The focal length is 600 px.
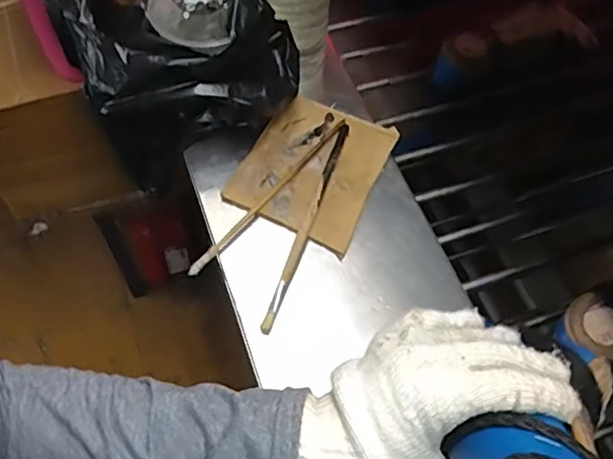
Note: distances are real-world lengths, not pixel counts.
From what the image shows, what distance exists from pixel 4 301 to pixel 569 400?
1597 mm

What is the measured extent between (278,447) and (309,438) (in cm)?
1.7

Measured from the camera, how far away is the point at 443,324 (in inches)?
14.42

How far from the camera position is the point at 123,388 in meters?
0.355

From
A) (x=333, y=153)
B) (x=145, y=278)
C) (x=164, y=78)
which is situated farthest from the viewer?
(x=145, y=278)

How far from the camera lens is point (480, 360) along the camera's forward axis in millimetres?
313

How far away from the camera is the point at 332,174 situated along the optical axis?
70.6cm

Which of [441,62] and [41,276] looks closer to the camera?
[441,62]

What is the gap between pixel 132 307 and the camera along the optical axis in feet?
4.986

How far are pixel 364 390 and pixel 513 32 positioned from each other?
669mm

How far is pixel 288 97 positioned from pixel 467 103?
300 millimetres

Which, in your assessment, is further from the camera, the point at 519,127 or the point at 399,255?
the point at 519,127

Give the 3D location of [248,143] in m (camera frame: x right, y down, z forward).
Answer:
(-0.071, -0.106, 0.738)

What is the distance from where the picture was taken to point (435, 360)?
31.2cm

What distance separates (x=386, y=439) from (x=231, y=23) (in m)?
0.479

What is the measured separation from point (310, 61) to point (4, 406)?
55.1cm

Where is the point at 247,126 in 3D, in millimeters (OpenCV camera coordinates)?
(-70, -123, 716)

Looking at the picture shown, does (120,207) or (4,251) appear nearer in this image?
(120,207)

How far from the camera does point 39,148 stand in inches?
37.50

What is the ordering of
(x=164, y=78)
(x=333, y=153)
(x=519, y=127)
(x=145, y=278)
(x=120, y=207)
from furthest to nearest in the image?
(x=145, y=278) → (x=120, y=207) → (x=519, y=127) → (x=333, y=153) → (x=164, y=78)

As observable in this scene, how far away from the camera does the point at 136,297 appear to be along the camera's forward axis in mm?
1498

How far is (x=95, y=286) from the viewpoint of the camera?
153.6cm

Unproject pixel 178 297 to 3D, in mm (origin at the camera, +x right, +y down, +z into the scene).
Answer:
(-314, 168, 1480)
